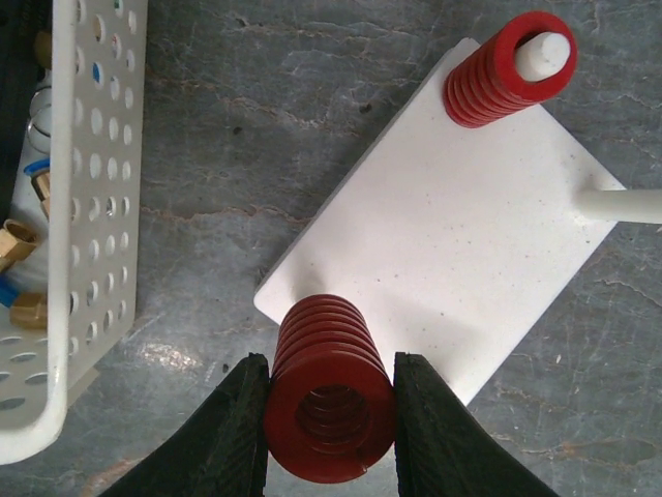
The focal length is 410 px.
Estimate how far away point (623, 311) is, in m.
0.227
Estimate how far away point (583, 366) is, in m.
0.229
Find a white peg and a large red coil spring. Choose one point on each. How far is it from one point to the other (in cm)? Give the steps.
White peg: pixel (543, 56), depth ≈ 13.1 cm
Large red coil spring: pixel (486, 90), depth ≈ 15.3 cm
Gap across the image ≈ 1.1 cm
Depth gap = 15.3 − 13.1 = 2.2 cm
Distance = √(gap across the image² + depth gap²) = √(1.1² + 2.2²) = 2.5 cm
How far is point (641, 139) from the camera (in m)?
0.215
